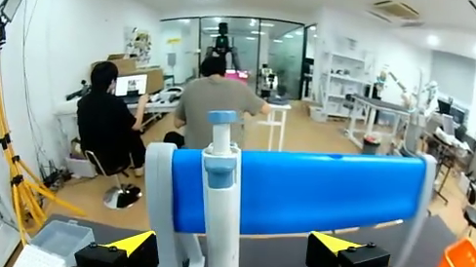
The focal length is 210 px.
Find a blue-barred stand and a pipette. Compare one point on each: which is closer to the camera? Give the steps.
Blue-barred stand: at (318, 189), depth ≈ 15.7 cm
Pipette: at (220, 238), depth ≈ 12.9 cm
Compare the depths: 12.9 < 15.7
Closer to the camera: pipette
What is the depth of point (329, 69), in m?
3.598
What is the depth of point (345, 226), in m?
0.165
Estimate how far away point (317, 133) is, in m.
3.255
